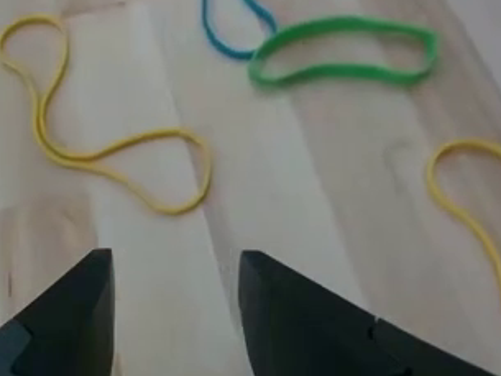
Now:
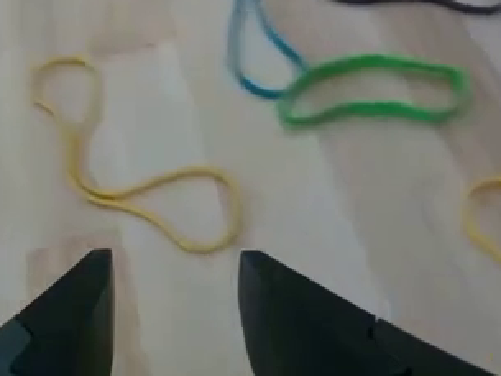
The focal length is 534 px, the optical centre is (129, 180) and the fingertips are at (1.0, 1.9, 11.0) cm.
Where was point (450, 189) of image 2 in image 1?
[418, 152]
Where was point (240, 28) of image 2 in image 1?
out of view
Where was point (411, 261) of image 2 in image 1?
[378, 224]
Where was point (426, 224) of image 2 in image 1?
[394, 186]
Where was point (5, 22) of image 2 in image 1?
out of view
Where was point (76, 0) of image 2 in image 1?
out of view
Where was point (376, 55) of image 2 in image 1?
[350, 16]
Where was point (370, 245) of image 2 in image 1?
[338, 208]
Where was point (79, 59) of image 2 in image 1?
[48, 19]
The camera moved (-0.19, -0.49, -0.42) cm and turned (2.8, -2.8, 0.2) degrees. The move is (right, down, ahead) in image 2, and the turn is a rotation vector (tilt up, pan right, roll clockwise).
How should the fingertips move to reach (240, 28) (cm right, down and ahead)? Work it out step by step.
Match in image 1: out of view, so can't triangulate
Depth by eye ≈ 25.6 cm
Right of the camera = (x - centre x) · depth / focal length = (240 - 129) · 25.6 / 534 = 5.3 cm
Down from the camera = (y - centre y) · depth / focal length = (28 - 180) · 25.6 / 534 = -7.3 cm
From the fingertips = (right, down, depth) - fingertips = (5.3, -7.3, 25.6) - (1.0, 1.9, 11.0) = (4.3, -9.2, 14.6) cm
Would closing now pinch that exact spot? no
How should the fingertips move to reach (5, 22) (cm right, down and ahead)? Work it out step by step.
Match in image 1: out of view, so can't triangulate
Depth by eye ≈ 29.7 cm
Right of the camera = (x - centre x) · depth / focal length = (5 - 129) · 29.7 / 534 = -6.9 cm
Down from the camera = (y - centre y) · depth / focal length = (22 - 180) · 29.7 / 534 = -8.8 cm
From the fingertips = (right, down, depth) - fingertips = (-6.9, -8.8, 29.7) - (1.0, 1.9, 11.0) = (-7.9, -10.7, 18.7) cm
Would closing now pinch that exact spot? no
